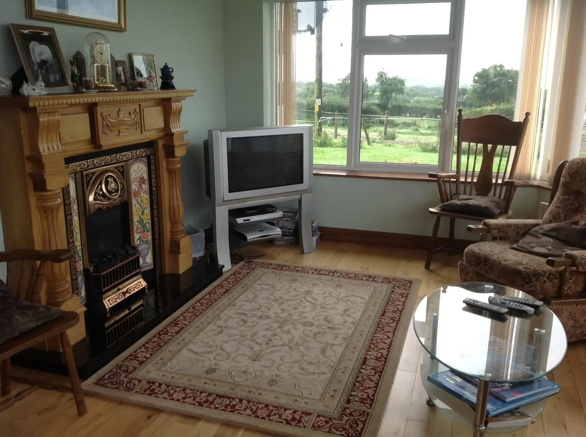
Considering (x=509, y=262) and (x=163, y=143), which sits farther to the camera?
(x=163, y=143)

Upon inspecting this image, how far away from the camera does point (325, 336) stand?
295 cm

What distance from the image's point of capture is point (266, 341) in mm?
2875

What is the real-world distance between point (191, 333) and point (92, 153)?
1.15 meters

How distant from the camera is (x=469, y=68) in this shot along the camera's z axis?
432cm

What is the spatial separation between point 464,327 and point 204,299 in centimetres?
182

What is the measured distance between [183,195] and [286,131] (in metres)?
0.97

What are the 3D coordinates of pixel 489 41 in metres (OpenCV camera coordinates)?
(1.59, -1.44, 4.23)

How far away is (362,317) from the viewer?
3189 millimetres

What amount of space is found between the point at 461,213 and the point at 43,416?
2958 millimetres

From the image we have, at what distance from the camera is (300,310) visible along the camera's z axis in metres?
3.27

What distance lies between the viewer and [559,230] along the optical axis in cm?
318

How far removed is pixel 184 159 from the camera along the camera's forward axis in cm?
416

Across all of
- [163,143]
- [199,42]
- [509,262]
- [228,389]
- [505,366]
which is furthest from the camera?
[199,42]

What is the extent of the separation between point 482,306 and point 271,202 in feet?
6.97

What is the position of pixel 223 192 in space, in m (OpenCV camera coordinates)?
(-0.51, -0.19, 3.86)

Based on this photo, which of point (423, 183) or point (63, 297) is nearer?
point (63, 297)

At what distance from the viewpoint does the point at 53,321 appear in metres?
2.14

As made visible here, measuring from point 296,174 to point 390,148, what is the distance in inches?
39.2

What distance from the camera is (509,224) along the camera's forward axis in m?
3.38

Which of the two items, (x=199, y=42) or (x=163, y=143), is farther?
(x=199, y=42)

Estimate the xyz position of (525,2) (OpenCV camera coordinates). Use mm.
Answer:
(1827, -1695, 4086)

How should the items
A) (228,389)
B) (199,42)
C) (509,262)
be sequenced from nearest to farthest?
1. (228,389)
2. (509,262)
3. (199,42)
